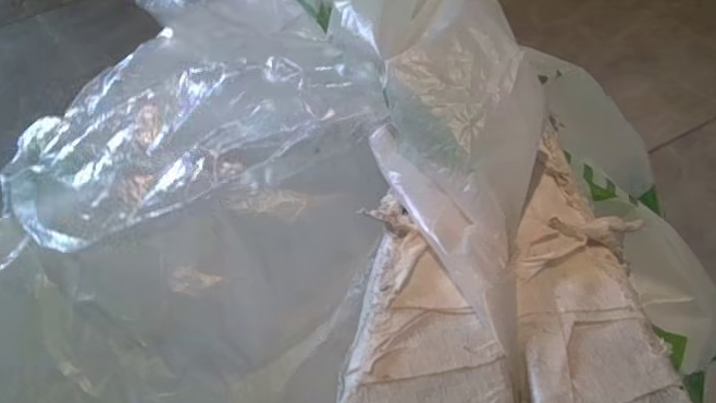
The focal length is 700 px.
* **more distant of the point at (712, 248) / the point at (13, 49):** the point at (13, 49)
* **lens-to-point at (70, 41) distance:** 119.1 cm
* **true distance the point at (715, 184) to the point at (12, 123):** 100.2 cm
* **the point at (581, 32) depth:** 106.9 cm
